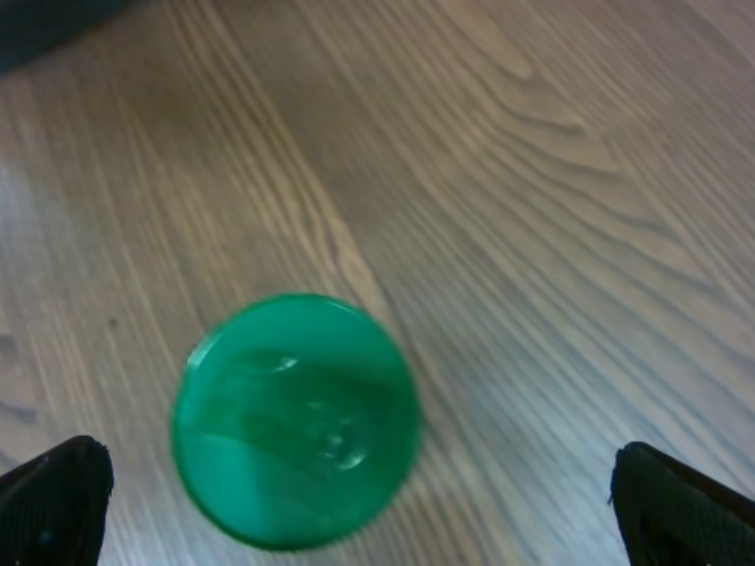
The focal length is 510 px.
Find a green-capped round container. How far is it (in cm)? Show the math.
Pixel: (298, 414)
Edges: (181, 478), (405, 366)
Size in the image = √((405 - 181)² + (478 - 366)²) = 250 px
True size ≈ 6.4 cm
Depth = focal length · true size / size in the image = 510 · 6.4 / 250 = 13.1 cm
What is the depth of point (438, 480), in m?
0.202
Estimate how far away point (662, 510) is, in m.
0.080
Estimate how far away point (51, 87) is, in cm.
28.3
